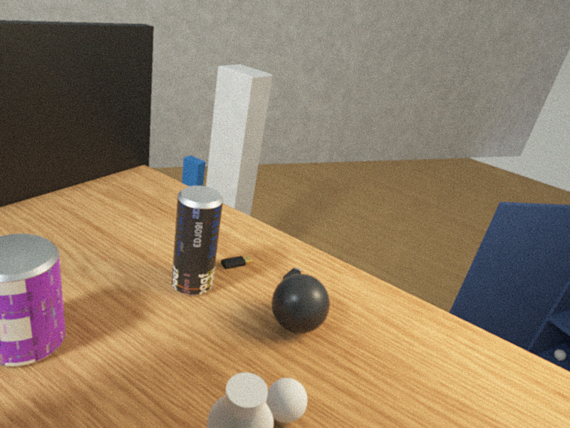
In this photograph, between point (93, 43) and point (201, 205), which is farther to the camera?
point (93, 43)

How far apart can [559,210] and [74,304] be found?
1.112 metres

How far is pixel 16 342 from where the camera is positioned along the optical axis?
0.409 m

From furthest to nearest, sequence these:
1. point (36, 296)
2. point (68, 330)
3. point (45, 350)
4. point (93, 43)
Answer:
point (93, 43) > point (68, 330) > point (45, 350) > point (36, 296)

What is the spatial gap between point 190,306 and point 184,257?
0.206ft

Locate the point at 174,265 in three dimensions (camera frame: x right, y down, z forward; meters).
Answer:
(-0.136, 0.064, 0.546)

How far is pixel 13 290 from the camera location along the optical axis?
38.2cm

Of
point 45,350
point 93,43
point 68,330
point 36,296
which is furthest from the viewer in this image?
point 93,43

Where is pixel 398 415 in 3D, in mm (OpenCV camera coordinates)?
(118, 208, 456)

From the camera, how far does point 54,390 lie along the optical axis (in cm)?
41.2

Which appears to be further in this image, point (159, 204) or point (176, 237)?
point (159, 204)

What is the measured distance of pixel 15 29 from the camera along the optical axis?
57.8cm

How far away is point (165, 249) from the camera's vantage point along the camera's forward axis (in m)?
0.638

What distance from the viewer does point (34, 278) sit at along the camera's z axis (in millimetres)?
389

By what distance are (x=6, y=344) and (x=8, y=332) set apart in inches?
0.58

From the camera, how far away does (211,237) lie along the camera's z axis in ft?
1.719

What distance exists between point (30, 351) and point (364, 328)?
1.224 feet

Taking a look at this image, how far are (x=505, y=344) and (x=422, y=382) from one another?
0.532 ft

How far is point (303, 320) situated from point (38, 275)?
0.270 m

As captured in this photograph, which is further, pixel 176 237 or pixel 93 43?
pixel 93 43

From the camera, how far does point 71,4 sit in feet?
7.713

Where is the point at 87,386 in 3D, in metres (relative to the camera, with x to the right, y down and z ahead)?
(-0.189, 0.165, 0.421)

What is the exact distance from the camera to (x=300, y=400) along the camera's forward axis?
410 mm
